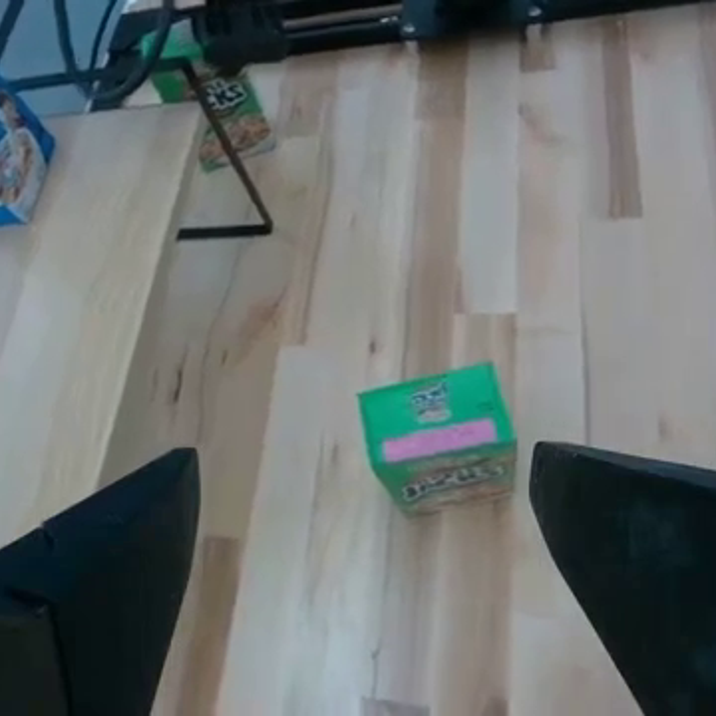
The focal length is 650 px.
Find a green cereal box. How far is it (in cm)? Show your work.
Location: (438, 416)
Endpoints: (370, 458), (513, 424)
Apparent size = sqrt((513 - 370)**2 + (458 - 424)**2) = 147 px
True size ~ 7.1 cm
Distance from the camera = focal length * true size / apparent size = 650 * 7.1 / 147 = 31.4 cm
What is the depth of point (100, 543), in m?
0.071
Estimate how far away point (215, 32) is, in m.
0.406
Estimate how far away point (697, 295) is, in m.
0.437
